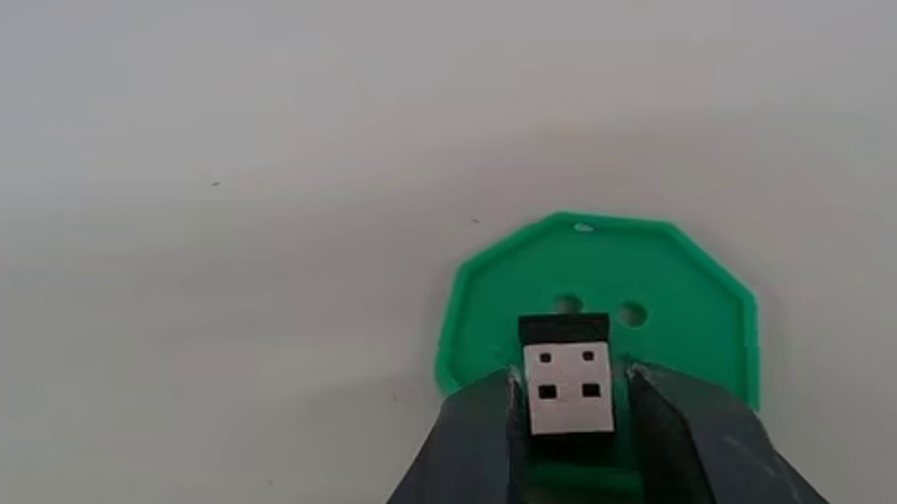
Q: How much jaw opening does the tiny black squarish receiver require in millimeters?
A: 11
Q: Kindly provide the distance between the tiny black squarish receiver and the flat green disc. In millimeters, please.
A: 23
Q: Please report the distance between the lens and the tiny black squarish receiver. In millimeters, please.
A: 101
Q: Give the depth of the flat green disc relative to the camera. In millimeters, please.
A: 119
